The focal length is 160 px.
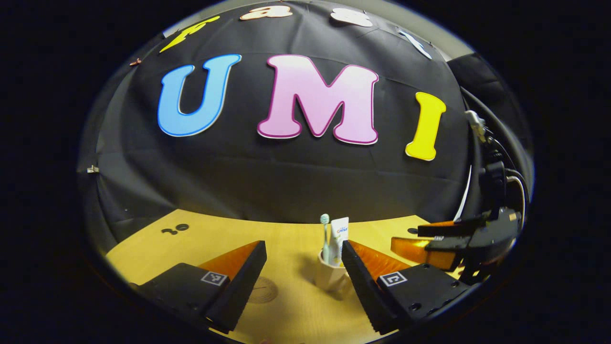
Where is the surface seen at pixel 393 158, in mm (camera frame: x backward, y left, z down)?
(-458, -302, -69)

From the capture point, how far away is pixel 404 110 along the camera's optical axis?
1.324ft

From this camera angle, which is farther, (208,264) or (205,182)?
(205,182)

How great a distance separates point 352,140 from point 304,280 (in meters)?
0.436

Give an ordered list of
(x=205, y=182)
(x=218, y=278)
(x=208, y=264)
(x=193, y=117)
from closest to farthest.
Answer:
(x=218, y=278), (x=208, y=264), (x=193, y=117), (x=205, y=182)

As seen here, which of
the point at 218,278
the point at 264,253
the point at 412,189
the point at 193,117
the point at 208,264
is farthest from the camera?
the point at 412,189

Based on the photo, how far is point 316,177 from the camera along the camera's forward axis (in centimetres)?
46.1

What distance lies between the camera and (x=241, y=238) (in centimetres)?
38.9

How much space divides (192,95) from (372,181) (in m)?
0.677

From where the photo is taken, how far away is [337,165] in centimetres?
45.3

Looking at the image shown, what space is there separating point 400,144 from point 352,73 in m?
0.311

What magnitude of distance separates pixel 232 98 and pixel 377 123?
0.448 metres

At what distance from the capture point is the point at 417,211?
0.552 metres

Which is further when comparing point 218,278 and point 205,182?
point 205,182

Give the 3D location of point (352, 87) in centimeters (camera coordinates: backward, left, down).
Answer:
(-37.5, -14.3, -30.4)

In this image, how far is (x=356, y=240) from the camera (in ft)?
1.382

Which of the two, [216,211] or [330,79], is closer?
[330,79]

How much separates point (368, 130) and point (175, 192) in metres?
0.732

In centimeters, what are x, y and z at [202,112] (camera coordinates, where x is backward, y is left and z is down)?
(-34.4, 30.8, -21.6)

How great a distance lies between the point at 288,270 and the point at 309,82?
0.555 metres

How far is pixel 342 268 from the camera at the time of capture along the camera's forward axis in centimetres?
20.8

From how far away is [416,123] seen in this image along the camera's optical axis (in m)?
0.418

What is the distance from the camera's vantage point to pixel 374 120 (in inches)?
16.29
